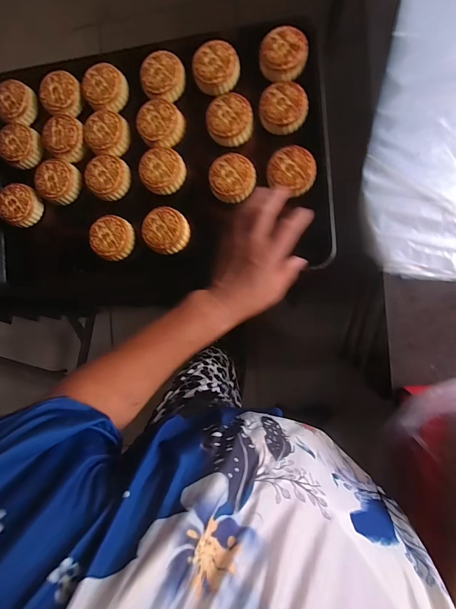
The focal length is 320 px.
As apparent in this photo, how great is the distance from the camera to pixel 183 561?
17.0 centimetres

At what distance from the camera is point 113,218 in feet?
1.767

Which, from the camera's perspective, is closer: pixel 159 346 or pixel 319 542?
pixel 319 542

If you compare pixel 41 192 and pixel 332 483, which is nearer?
pixel 332 483

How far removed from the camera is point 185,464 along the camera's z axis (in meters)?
0.242

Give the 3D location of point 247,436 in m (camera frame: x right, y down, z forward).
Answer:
(0.018, 0.122, 0.294)

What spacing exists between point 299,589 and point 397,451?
338 millimetres

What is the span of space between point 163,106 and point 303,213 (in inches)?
12.95

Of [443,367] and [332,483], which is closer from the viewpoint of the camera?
[332,483]

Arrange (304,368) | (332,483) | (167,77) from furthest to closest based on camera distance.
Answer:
1. (304,368)
2. (167,77)
3. (332,483)

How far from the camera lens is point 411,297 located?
1.782 ft

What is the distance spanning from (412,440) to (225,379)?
39.4cm

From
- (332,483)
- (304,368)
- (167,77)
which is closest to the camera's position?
(332,483)

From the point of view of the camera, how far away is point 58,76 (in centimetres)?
55.1

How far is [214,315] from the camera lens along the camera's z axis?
1.158 ft

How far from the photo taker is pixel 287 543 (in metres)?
0.212

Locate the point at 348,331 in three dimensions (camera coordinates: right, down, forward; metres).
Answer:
(0.413, 0.094, 1.091)

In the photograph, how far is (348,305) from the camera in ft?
3.550

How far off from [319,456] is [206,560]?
0.197 meters

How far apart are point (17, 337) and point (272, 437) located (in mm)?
1417

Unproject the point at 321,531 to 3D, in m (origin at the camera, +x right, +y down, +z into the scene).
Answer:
(0.070, 0.169, 0.236)

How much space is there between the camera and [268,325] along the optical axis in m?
1.319

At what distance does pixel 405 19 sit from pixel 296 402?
112.4cm
